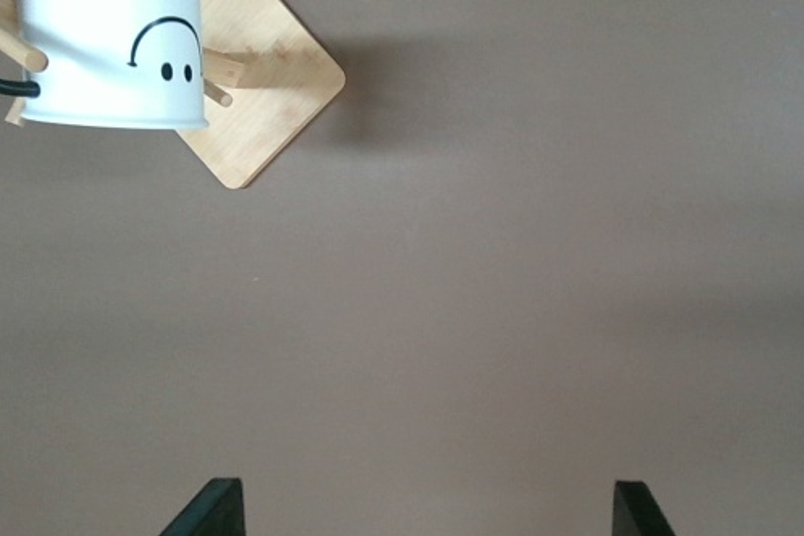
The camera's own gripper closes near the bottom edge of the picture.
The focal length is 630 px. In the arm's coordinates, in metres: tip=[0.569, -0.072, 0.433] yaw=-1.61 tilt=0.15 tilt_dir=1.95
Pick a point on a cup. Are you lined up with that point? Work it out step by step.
Cup: at (110, 8)
Going straight down, the gripper lands at: (521, 274)
Error right in the picture ≈ -0.182 m
Error up in the picture ≈ 0.173 m
Picture right, in the arm's axes = (cos(yaw), sin(yaw)) = (cos(-1.61), sin(-1.61)) = (-0.039, -0.999)
Picture up, in the arm's axes = (-sin(yaw), cos(yaw)) = (0.999, -0.039)
Move = error right · picture right + error up · picture up = -0.182 · (-0.039, -0.999) + 0.173 · (0.999, -0.039) = (0.180, 0.175) m
Target = tip + move = (0.569, -0.072) + (0.180, 0.175) = (0.749, 0.103) m
Length of the move = √(0.180² + 0.175²) = 0.251 m
Lined up (within 0.02 m)? 0.251 ≥ 0.02, so no
